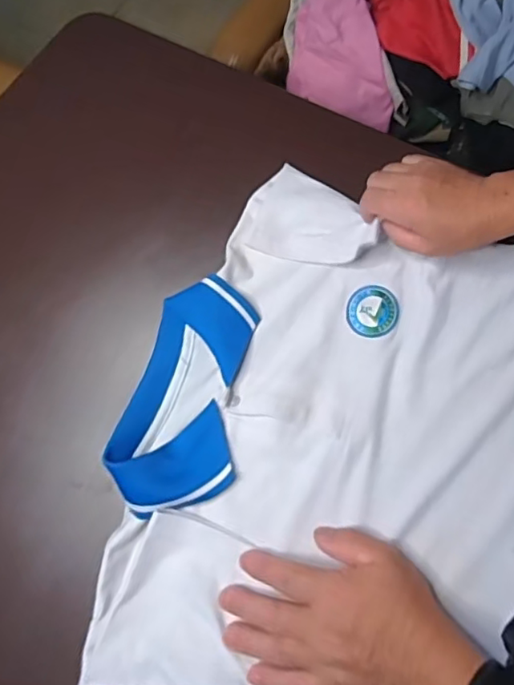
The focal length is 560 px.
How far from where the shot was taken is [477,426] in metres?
0.538

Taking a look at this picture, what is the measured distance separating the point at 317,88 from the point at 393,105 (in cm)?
12.3

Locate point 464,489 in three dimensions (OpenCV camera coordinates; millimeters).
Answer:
(190, 122, 537)

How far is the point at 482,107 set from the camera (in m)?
0.738

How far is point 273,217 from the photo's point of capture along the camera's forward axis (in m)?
0.600

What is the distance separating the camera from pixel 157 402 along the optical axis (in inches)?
23.43

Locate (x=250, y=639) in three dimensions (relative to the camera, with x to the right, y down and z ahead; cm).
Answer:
(0.5, 21.8, 54.2)

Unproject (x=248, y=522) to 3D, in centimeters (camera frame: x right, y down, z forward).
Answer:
(0.1, 14.4, 57.4)

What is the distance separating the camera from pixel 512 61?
0.677m

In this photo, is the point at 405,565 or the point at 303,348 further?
the point at 303,348

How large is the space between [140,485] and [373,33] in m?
0.674

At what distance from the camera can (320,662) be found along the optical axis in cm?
51.7

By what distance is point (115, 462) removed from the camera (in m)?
0.573

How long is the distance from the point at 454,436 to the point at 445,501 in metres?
0.054

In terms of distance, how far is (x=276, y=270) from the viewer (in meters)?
0.597

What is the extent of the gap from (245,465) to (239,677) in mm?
150

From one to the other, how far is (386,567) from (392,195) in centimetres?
30.7

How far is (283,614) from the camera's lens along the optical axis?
0.528 meters

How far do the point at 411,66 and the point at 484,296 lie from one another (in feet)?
1.372
